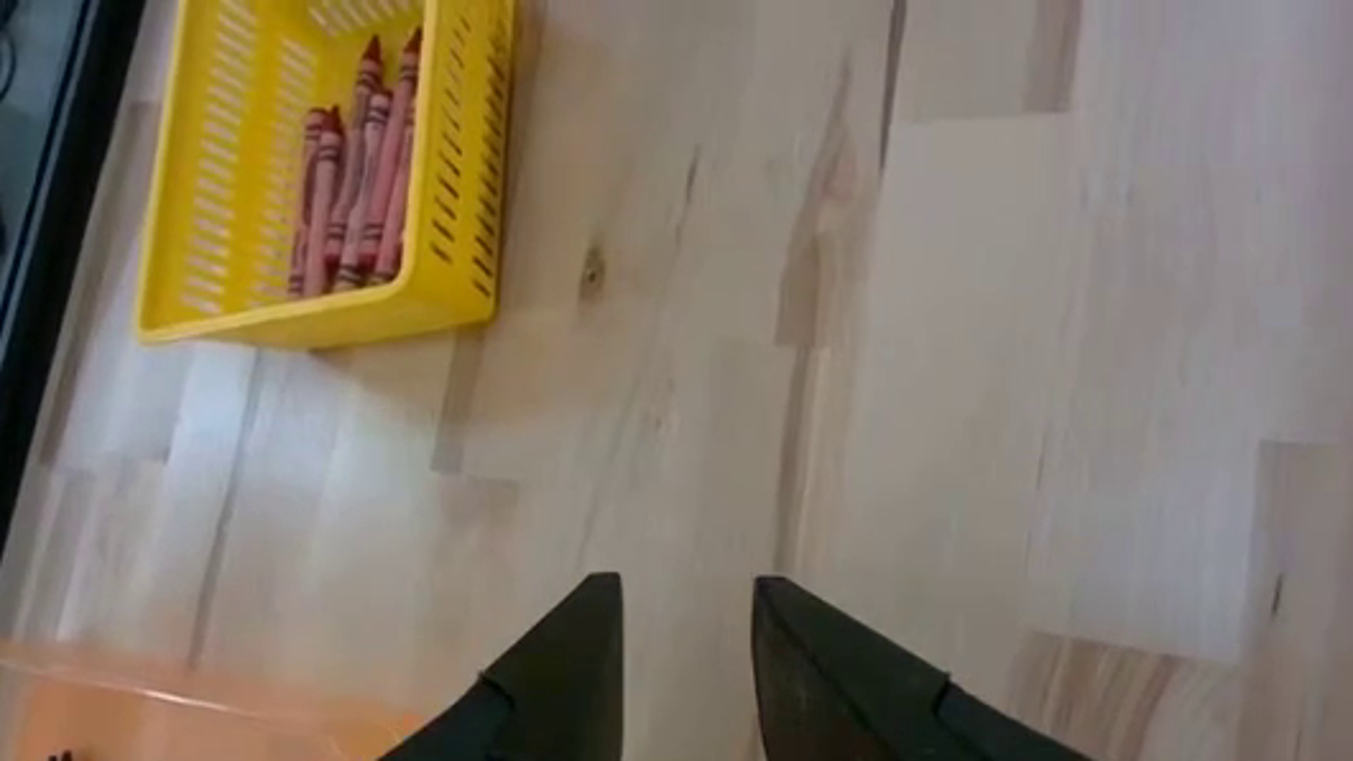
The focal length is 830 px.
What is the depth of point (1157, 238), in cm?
19.1
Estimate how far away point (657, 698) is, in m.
0.22
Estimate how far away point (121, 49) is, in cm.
39.1
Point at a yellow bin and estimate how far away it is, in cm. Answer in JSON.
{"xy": [460, 190], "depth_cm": 24.6}
